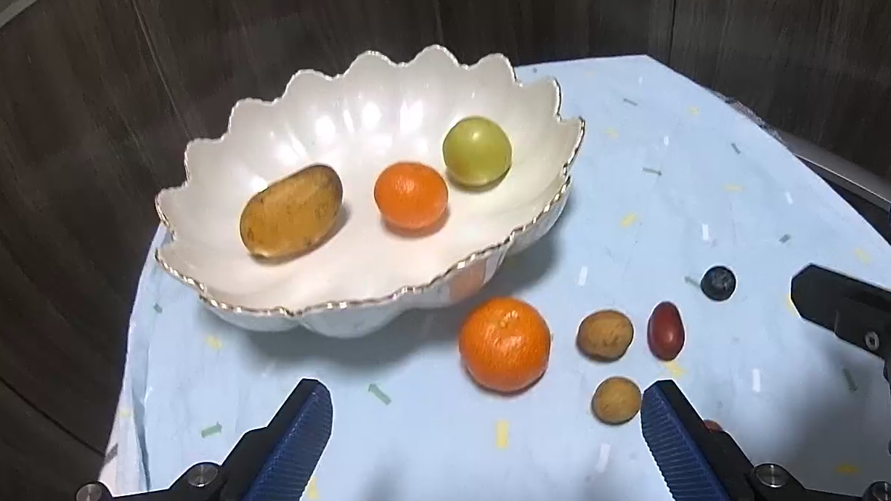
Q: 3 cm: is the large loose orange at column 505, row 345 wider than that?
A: yep
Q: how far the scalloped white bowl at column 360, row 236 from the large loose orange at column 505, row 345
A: It comes to 14 cm.
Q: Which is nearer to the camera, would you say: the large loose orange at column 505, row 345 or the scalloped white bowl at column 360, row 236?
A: The large loose orange is nearer.
